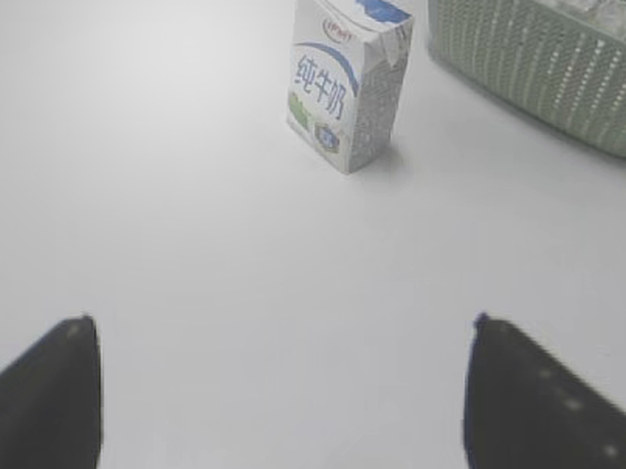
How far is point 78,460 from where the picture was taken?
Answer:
approximately 10.8 centimetres
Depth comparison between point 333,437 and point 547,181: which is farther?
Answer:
point 547,181
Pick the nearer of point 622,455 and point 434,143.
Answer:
point 622,455
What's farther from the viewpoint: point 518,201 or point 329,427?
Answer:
point 518,201
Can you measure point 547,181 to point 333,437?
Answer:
approximately 23.1 centimetres
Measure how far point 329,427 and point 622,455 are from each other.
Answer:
approximately 30.6 centimetres
